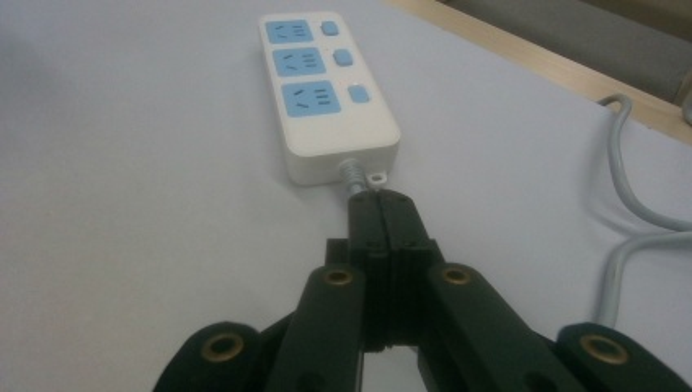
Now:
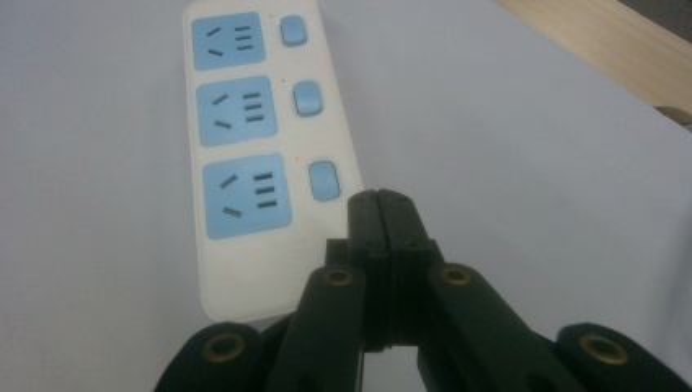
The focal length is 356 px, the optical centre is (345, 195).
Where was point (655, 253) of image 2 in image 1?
[575, 156]
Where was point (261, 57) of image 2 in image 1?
[311, 39]
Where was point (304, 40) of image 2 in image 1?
[337, 32]
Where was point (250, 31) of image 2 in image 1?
[302, 28]
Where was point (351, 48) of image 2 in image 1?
[362, 51]
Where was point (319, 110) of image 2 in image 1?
[350, 63]
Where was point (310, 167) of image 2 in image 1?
[349, 88]
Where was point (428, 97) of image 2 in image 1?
[415, 76]
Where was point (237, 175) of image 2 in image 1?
[303, 89]
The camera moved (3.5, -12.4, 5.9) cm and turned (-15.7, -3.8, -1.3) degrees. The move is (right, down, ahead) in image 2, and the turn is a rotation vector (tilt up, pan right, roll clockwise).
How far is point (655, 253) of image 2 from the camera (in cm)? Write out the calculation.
Match in image 1: (575, 156)
Lens distortion: small
Without the rotation = (575, 156) rotated by (15.7, 3.8, 1.3) degrees = (631, 53)
Shift in y = 53 - 253 = -200 px
Pixels from centre = 53 - 195 = -142 px
Depth = (focal length · move down - pixels from centre · move ahead) / shift = (356 · (-12.4) - (-142) · 5.9) / (-200) = (-4414.4 - (-837.8)) / (-200) = -3576.6 / (-200) = 17.9 cm
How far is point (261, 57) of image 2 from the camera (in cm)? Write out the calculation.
Match in image 1: (311, 39)
Lens distortion: small
Without the rotation = (311, 39) rotated by (15.7, 3.8, 1.3) degrees = (336, -97)
Shift in y = -97 - 57 = -154 px
Pixels from centre = -97 - 195 = -292 px
Depth = (focal length · move down - pixels from centre · move ahead) / shift = (356 · (-12.4) - (-292) · 5.9) / (-154) = (-4414.4 - (-1722.8)) / (-154) = -2691.6 / (-154) = 17.5 cm
